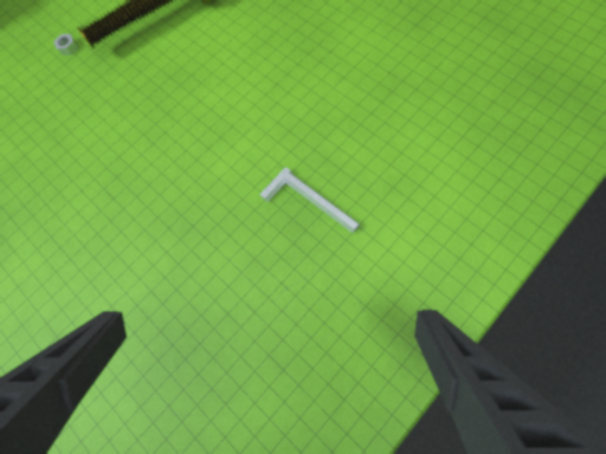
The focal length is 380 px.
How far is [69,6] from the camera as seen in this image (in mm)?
297

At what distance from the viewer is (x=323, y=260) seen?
0.690 feet

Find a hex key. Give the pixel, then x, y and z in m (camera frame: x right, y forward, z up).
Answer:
(310,196), at (0.004, 0.218, 0.017)

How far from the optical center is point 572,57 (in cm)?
23.8

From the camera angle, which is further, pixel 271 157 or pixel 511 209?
pixel 271 157

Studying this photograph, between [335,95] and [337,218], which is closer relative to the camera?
[337,218]

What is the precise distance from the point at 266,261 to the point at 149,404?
3.73 inches

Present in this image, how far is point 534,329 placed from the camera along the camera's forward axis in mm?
880

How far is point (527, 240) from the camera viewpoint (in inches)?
8.00

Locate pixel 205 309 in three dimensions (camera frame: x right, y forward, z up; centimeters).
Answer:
(-5.4, 20.8, -4.5)

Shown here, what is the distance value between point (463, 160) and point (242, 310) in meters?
0.154

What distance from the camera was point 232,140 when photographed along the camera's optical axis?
24.2cm

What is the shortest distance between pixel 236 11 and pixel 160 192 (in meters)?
0.150

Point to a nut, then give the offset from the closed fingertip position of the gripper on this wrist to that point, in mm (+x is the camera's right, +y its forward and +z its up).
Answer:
[66,44], offset (-163, 168, 161)

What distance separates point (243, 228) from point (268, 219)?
16 millimetres

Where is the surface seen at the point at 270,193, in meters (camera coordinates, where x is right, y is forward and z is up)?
(-0.019, 0.221, 0.020)

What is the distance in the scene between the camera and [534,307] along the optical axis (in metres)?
0.895

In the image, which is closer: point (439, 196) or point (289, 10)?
point (439, 196)

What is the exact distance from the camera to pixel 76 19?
0.957 feet
